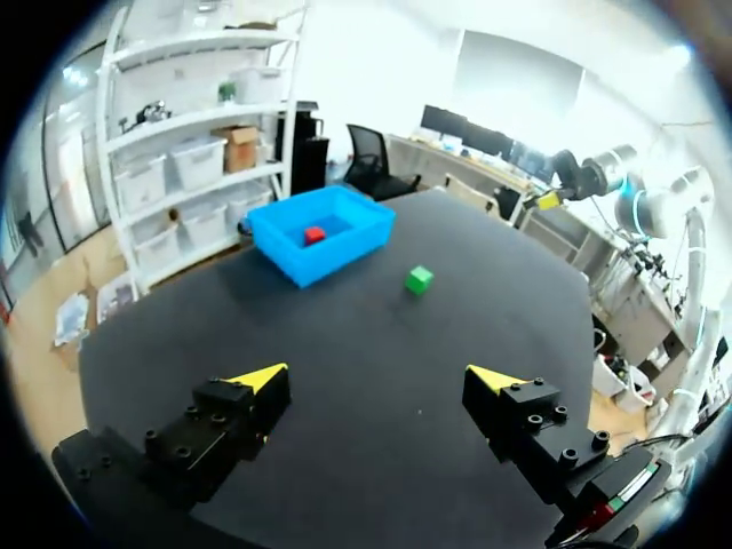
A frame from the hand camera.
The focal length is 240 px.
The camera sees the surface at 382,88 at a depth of 203 centimeters.
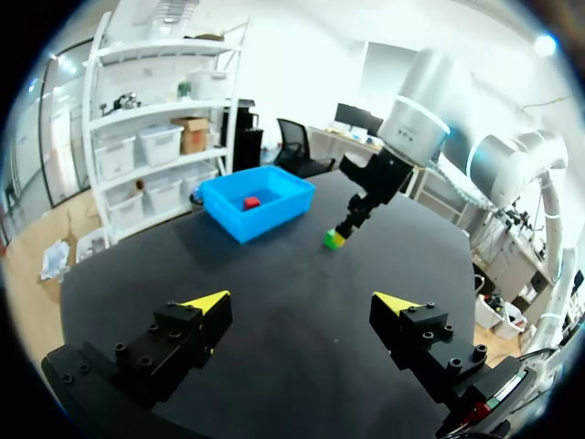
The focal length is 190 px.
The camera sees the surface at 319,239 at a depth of 43 centimeters.
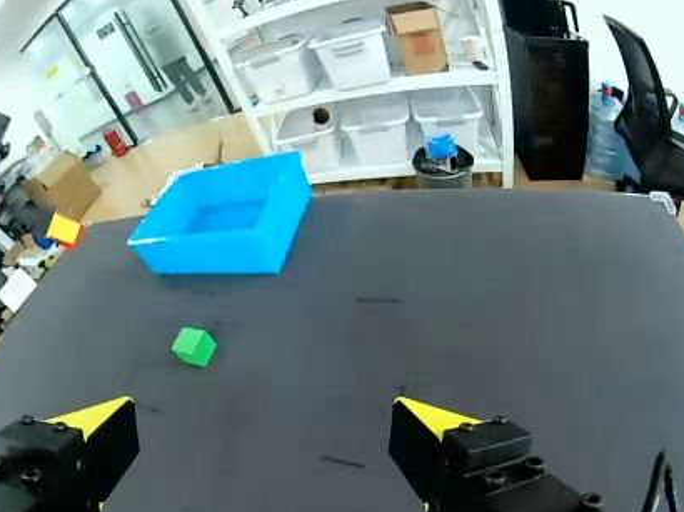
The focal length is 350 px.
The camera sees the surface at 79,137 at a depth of 379 centimeters.
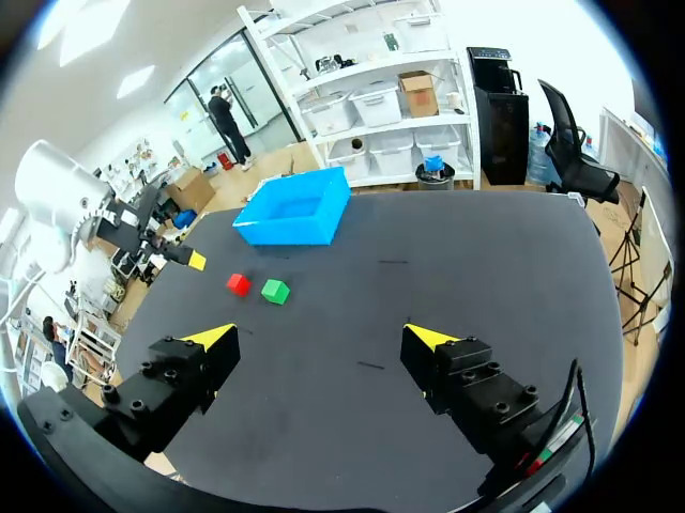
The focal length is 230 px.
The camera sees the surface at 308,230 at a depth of 40 centimeters.
